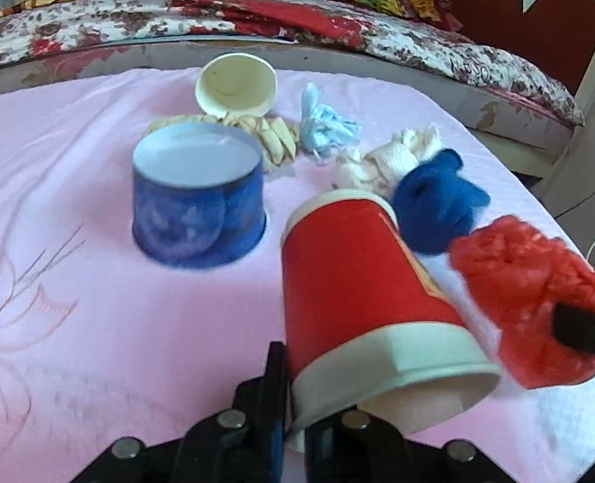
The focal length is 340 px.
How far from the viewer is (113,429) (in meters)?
0.109

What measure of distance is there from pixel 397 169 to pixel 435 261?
0.069 meters

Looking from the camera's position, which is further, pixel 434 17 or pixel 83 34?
pixel 434 17

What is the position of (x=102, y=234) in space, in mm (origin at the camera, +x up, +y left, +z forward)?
(6, 117, 182)

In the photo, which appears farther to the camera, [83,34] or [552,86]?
[552,86]

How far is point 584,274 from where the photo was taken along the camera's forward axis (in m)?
0.116

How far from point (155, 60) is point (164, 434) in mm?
505

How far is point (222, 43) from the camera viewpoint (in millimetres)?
451

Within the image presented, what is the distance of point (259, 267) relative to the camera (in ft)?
0.607

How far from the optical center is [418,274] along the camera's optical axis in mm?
94

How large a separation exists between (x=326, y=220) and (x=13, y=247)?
0.191m

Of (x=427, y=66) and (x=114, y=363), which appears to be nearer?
(x=114, y=363)

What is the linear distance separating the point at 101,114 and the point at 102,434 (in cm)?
30.1

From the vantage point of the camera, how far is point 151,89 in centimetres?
34.6

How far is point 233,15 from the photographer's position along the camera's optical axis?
17.30 inches

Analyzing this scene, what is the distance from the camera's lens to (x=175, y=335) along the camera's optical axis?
0.483 feet

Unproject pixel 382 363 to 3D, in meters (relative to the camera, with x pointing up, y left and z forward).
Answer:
(-0.026, -0.019, 0.070)

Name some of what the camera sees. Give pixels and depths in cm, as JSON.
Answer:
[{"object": "pink tablecloth", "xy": [24, 249], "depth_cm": 16.1}, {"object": "upturned blue cup", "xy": [197, 198], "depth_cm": 15.0}, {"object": "red paper cup", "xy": [360, 298], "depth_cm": 8.7}]
